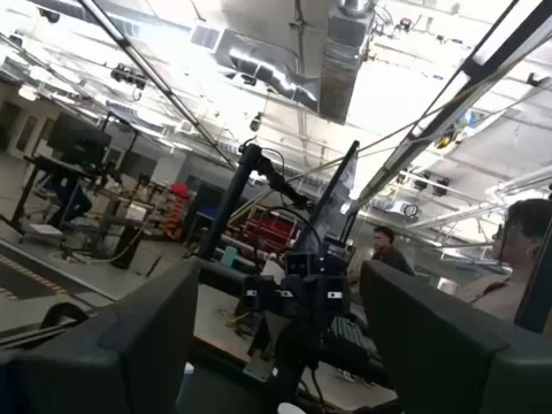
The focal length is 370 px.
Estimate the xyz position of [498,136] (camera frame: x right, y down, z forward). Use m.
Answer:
(2.067, -0.660, 3.628)

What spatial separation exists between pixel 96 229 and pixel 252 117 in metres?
2.40

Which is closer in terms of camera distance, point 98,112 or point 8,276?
point 8,276

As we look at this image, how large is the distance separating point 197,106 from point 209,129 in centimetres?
34.5

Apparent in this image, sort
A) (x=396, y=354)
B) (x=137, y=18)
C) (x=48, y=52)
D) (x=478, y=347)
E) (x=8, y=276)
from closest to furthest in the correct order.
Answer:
(x=478, y=347) → (x=396, y=354) → (x=8, y=276) → (x=137, y=18) → (x=48, y=52)

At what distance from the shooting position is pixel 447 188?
467.7cm

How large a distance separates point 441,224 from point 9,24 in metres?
5.89

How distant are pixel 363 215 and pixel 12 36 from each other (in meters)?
5.01

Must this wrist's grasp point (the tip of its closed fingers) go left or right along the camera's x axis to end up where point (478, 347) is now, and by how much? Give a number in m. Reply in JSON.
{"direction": "right", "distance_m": 0.031}

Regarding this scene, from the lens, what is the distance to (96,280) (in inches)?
113.46

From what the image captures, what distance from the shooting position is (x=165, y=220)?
4706 mm

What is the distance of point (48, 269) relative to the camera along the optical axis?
8.898ft

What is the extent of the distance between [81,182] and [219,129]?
191.7cm

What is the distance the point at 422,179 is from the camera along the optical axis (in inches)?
189.98

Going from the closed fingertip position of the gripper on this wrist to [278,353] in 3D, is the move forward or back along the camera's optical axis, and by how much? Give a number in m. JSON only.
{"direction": "forward", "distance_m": 0.620}

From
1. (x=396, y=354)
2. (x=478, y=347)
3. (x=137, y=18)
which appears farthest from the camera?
(x=137, y=18)

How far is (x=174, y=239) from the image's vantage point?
473.0 cm

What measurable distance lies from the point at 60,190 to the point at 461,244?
4716 millimetres

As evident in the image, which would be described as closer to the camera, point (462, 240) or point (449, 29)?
point (449, 29)

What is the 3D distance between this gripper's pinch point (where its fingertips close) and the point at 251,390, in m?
0.68

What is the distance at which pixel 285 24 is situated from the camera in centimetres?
312.3

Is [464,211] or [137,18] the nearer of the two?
[137,18]

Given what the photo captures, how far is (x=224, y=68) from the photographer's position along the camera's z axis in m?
3.66

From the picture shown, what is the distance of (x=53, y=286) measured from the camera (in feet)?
8.10

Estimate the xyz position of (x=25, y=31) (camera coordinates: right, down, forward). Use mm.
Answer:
(-3155, -2215, 4433)

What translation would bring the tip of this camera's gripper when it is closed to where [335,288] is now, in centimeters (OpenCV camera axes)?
(9.0, 10.7, 48.2)

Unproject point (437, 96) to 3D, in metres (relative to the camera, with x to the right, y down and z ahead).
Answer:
(1.344, -0.930, 3.226)
